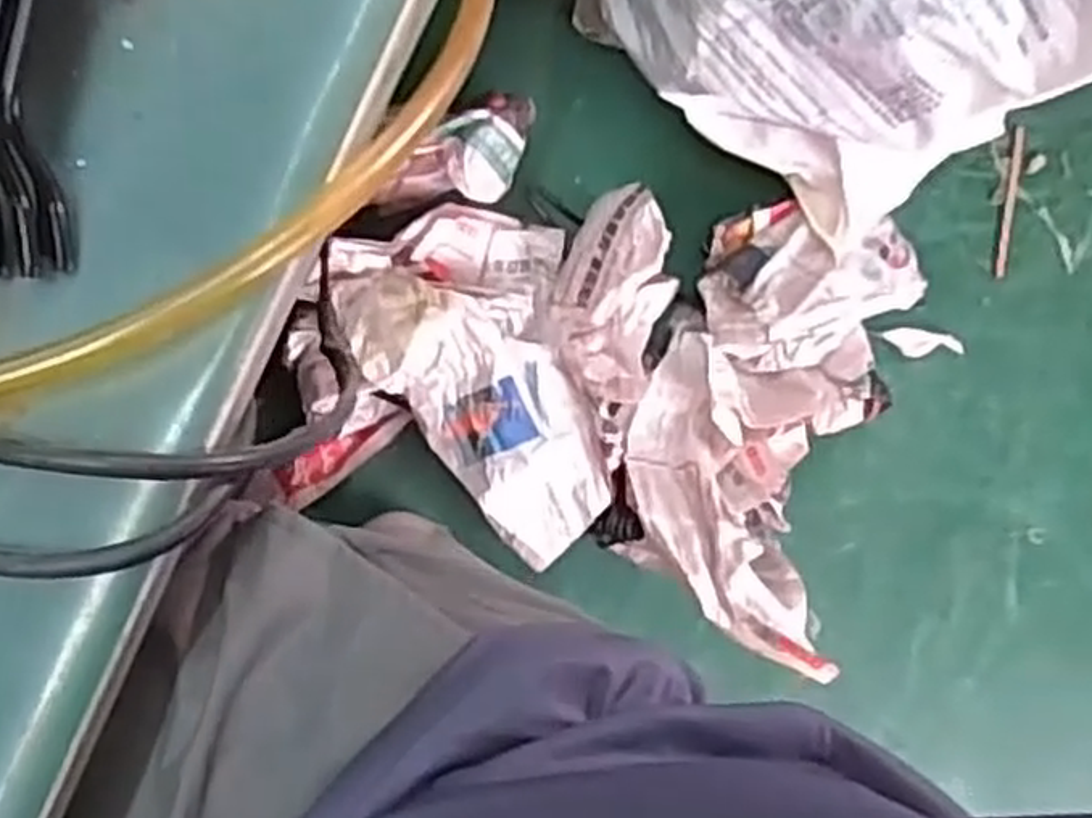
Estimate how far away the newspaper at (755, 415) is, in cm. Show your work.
Opposite edges: (890, 221), (787, 670)
Actual size ≈ 42.2 cm
Size in the image = sqrt((890 - 787)^2 + (670 - 221)^2) = 461 px
Focal length ≈ 1100 px
Depth = focal length * actual size / size in the image = 1100 * 42.2 / 461 = 100.7 cm
